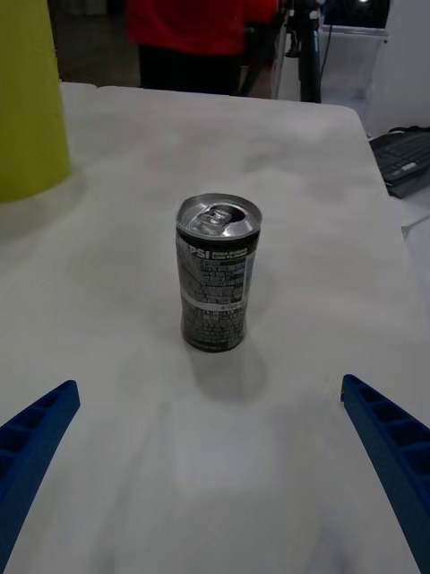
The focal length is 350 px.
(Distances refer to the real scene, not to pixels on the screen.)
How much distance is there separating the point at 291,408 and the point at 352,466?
0.048 metres

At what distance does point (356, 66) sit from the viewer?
2.096m

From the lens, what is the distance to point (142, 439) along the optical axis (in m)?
0.213

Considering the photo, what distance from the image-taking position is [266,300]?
0.309 meters

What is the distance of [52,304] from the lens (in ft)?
0.976

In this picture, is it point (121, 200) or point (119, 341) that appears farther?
point (121, 200)

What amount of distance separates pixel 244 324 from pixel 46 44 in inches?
14.86

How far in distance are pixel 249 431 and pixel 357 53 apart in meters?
2.490

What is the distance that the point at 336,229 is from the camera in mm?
401

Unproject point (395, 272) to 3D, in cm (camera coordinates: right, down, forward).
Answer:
(17.9, -1.6, 34.5)

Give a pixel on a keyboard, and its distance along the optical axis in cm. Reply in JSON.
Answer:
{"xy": [404, 161], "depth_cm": 93.4}

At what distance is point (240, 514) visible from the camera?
0.606 ft

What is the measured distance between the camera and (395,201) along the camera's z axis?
0.849 metres

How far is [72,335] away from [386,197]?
16.52 inches

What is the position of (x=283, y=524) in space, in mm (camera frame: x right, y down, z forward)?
(36, 123, 182)

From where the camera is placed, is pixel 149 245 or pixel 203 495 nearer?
pixel 203 495

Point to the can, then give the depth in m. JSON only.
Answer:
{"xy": [219, 273], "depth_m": 0.210}

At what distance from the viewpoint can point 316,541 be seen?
17.7 centimetres

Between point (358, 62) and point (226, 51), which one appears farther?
point (358, 62)
